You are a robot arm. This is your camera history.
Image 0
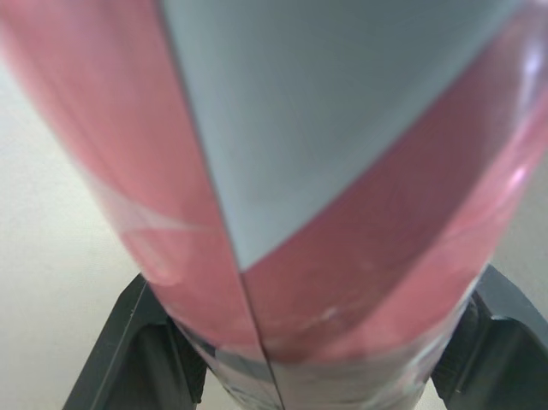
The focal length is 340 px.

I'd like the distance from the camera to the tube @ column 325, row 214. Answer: Looks like 0.058 m.
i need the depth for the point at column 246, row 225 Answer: Somewhere near 0.061 m.
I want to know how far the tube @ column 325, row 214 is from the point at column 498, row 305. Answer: Around 0.036 m, point to point.
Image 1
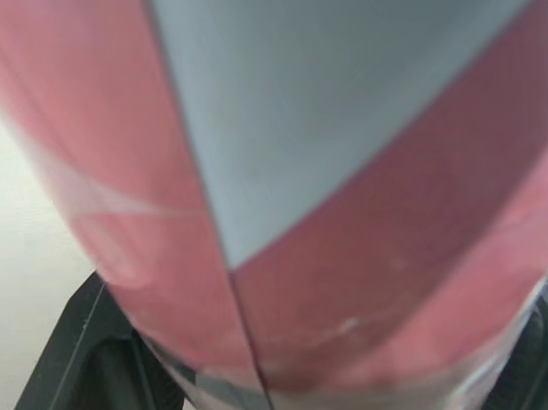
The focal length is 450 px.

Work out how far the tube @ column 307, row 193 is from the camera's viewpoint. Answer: Maybe 0.047 m.
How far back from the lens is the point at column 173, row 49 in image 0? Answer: Estimated at 0.062 m.
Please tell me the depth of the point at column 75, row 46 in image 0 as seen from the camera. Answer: Its depth is about 0.075 m.
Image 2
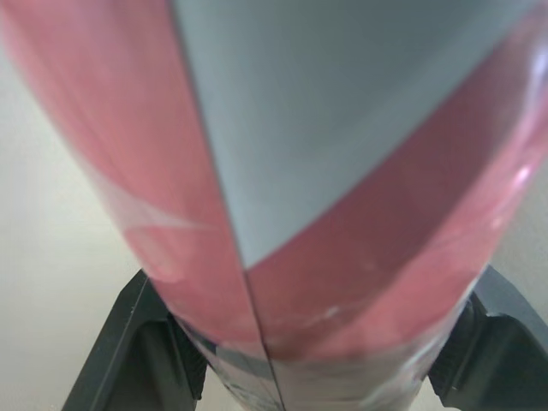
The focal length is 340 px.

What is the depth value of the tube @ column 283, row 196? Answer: I'd say 0.053 m.
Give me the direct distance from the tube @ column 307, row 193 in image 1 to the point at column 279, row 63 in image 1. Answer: Approximately 0.013 m.
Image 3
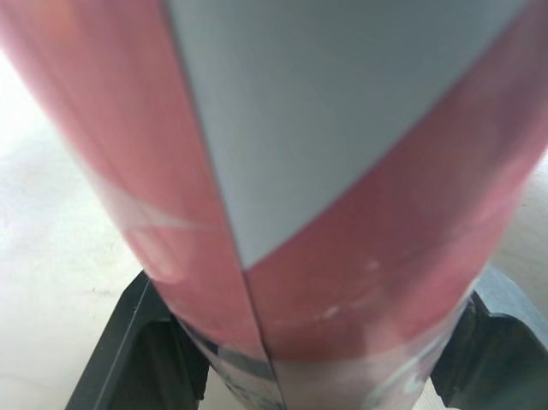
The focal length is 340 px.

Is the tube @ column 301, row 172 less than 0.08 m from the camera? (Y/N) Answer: Y
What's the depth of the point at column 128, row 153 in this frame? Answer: 0.060 m, roughly.
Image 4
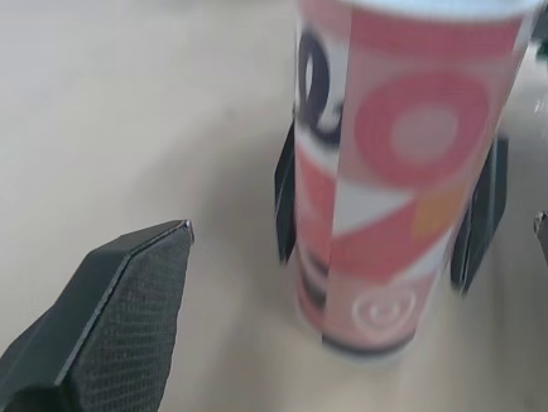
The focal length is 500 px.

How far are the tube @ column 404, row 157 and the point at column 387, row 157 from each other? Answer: ~0.005 m
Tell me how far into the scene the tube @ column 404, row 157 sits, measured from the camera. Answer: 0.146 m.
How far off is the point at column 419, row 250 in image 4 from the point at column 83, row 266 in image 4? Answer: ~0.124 m
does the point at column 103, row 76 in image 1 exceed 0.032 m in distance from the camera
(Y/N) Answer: Y
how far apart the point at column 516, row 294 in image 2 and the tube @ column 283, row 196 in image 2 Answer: Best guess: 0.052 m.
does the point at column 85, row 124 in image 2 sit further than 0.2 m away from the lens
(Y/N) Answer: N
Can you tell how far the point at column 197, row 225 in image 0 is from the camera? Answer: The camera is 0.064 m from the point at column 197, row 225 in image 0.
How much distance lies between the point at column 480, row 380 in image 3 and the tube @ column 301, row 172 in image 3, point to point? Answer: Just about 0.055 m.
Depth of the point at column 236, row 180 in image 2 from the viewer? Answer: It's 0.053 m away.
